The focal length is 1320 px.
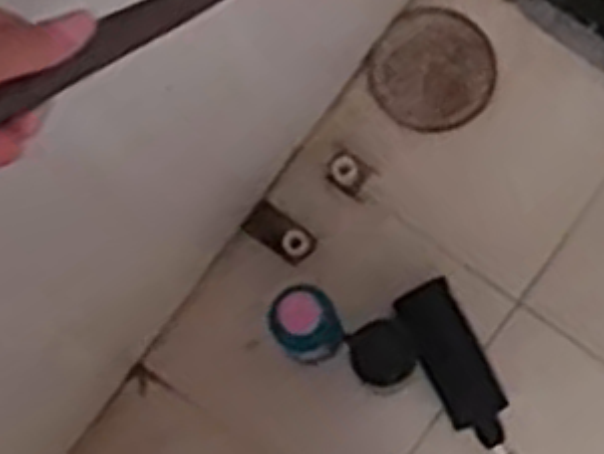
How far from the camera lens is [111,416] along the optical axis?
1402 millimetres

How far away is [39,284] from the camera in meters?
1.17

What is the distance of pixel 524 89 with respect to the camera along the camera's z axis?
4.718 ft

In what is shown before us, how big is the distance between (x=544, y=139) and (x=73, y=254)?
54.0 cm

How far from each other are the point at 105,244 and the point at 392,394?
0.35m

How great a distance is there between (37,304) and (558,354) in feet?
1.81

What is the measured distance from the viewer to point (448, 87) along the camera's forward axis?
4.720ft

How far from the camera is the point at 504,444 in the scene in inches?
53.38

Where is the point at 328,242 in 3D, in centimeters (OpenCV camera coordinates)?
(2.8, 1.6, 141.2)

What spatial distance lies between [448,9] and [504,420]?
17.77 inches

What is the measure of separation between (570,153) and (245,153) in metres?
0.40

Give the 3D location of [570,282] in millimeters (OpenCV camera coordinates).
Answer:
(289, 59, 1409)

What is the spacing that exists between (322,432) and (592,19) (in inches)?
20.95

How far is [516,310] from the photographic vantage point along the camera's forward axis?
4.609ft

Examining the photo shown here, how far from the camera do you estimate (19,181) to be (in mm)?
1102

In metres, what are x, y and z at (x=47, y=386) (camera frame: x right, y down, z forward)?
(-0.235, 0.148, 1.239)

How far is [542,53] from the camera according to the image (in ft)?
4.74

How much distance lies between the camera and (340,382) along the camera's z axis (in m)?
1.37
